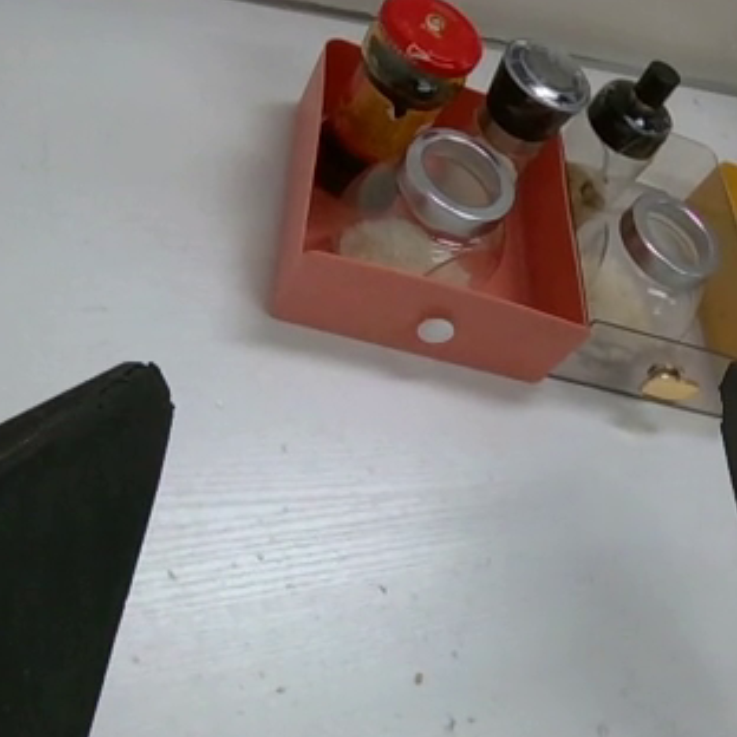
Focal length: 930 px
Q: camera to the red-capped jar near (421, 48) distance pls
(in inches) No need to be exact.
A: About 21 inches.
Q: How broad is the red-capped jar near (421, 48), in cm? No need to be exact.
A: It measures about 5 centimetres.
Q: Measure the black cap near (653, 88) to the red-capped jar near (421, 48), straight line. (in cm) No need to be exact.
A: Looks like 18 centimetres.
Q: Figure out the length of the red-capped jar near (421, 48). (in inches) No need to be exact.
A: It measures roughly 5 inches.
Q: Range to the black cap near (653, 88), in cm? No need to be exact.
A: I'd say 63 centimetres.
